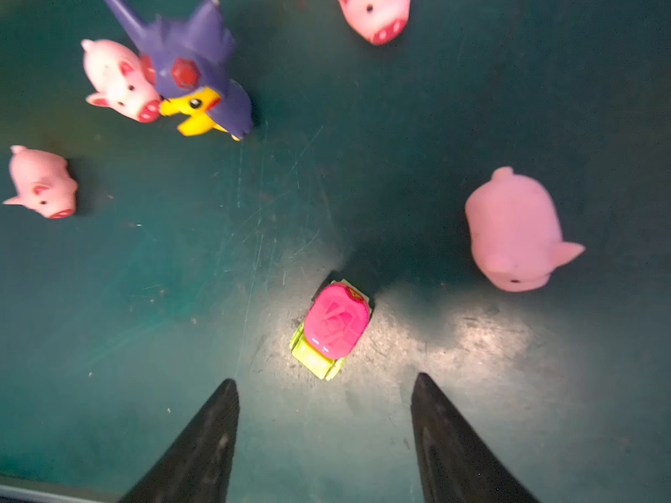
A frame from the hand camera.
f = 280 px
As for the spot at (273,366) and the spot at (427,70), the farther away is the spot at (273,366).
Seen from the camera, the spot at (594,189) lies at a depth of 5 inches.
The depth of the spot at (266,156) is 6 inches.
